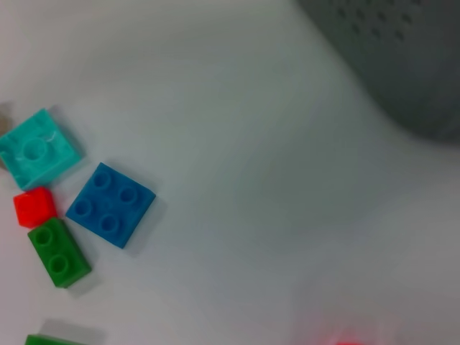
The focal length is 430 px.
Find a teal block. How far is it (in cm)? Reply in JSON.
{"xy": [36, 147], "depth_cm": 22.5}
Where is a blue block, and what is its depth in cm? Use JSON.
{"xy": [111, 205], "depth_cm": 21.1}
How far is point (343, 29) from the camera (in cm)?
20.4
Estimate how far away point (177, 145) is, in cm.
22.7
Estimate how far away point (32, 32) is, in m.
0.254
